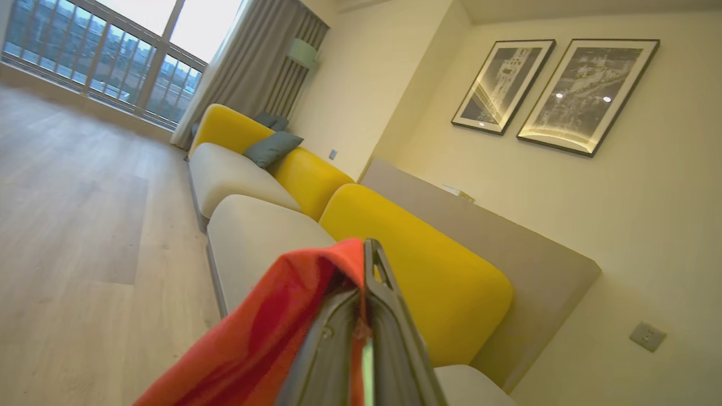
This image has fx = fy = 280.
* **sensor-to-surface at [554, 388] distance:** 4 feet.
* **distance from the surface at [65, 29] to the yellow sofa near [417, 265]:** 13 feet.
* **the surface at [65, 29] camera depth:** 8 feet.
* **camera range to the yellow sofa near [417, 265]:** 4 feet.
* **the surface at [271, 76] z-depth:** 11 feet.
* **the surface at [544, 221] z distance from camera:** 5 feet.
* **the surface at [342, 67] camera range:** 10 feet.
